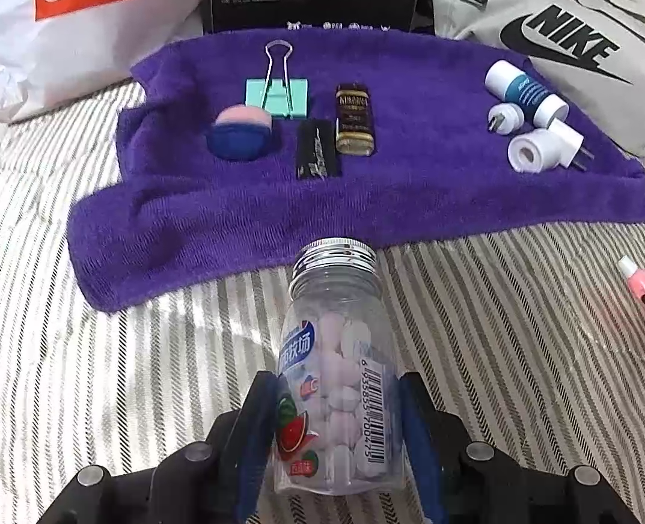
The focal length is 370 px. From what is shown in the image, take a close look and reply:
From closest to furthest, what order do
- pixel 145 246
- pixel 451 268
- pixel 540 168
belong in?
pixel 145 246 < pixel 451 268 < pixel 540 168

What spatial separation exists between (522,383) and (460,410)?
3.5 cm

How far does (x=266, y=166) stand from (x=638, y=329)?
0.797ft

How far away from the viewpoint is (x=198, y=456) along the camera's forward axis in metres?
0.072

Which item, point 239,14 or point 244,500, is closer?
point 244,500

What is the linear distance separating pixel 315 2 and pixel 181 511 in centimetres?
39.2

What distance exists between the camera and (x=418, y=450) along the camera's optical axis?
0.083 metres

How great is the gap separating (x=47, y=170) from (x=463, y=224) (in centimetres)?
27.6

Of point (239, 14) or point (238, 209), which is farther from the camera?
point (239, 14)

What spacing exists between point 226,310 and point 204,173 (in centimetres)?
8.0

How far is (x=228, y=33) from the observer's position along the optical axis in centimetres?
25.6

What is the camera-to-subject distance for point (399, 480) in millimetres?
86

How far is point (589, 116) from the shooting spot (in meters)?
0.298

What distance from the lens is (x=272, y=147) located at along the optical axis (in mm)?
211

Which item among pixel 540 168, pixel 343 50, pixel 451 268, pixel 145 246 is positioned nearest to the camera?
pixel 145 246

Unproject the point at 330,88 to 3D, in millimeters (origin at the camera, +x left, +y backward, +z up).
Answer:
(-5, -262, 134)

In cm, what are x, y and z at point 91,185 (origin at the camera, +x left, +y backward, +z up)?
(14.5, -19.7, 5.0)

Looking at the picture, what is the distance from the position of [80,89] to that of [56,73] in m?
0.031

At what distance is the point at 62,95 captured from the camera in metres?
0.244

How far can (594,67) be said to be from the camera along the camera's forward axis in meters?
0.256

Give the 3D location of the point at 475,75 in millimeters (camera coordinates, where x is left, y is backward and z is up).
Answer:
(-144, -302, 183)

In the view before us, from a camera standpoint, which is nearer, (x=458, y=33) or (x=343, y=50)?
(x=343, y=50)

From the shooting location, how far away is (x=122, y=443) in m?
0.116
